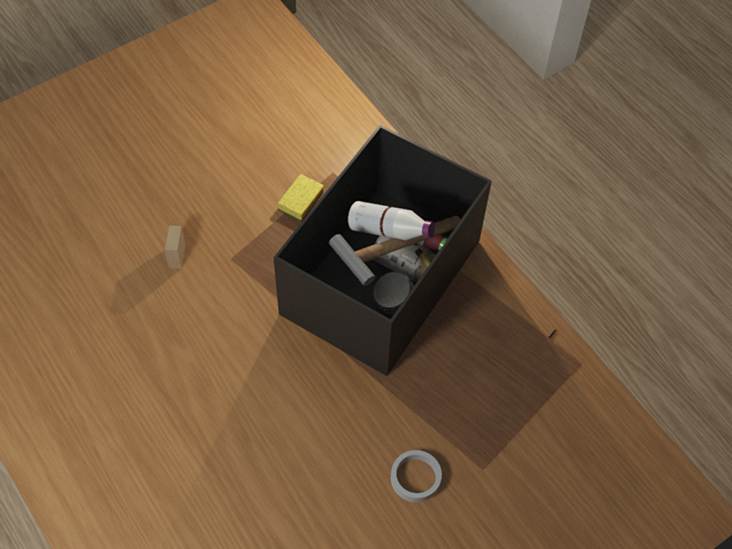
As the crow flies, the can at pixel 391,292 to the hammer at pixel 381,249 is 0.5 feet.
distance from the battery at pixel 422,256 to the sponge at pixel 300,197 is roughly 1.1 feet
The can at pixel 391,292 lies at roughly 7.3 feet from the camera.
